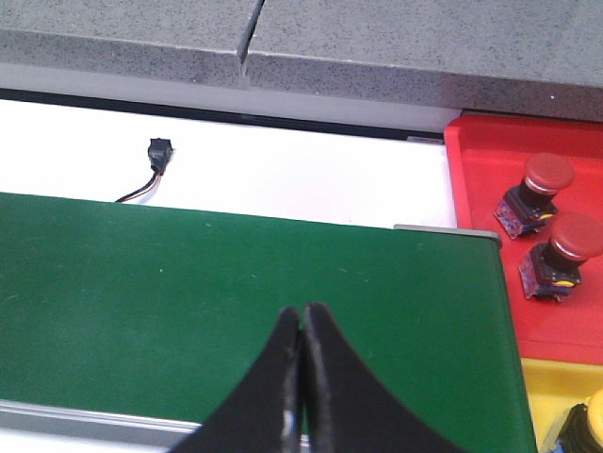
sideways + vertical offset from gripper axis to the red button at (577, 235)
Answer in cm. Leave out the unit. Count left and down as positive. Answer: (-19.8, 6.2)
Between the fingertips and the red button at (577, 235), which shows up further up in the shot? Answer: the red button at (577, 235)
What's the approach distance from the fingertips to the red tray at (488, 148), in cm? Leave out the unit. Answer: 38.7
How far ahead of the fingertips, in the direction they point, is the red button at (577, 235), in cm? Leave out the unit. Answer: 21.8
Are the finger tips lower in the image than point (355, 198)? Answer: yes
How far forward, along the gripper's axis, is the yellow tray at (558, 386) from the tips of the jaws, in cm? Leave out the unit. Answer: 17.6
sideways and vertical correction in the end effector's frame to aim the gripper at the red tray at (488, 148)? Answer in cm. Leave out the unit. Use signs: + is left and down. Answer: (-19.4, 3.5)
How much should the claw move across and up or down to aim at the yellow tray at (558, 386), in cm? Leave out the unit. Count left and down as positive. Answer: (-18.3, 16.2)
